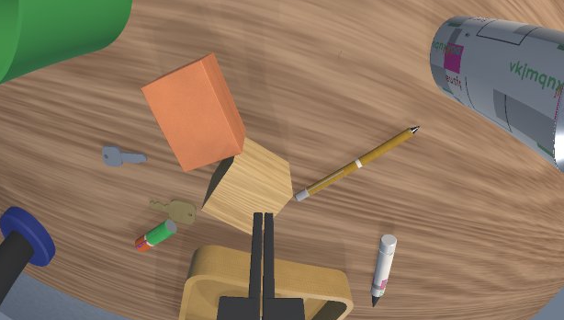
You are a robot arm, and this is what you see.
Query: Please estimate how far the block at column 248, row 187 lies from the can at column 530, row 84. (in cm) Format: JSON
Result: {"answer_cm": 16.4}
Query: Looking at this photo, what's the depth of the mug at column 50, row 8? (in cm) Format: JSON
Result: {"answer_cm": 7.5}
Query: I'd like to know the distance between point column 245, row 35 and the mug at column 50, row 8. (in cm) Format: JSON
Result: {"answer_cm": 11.8}
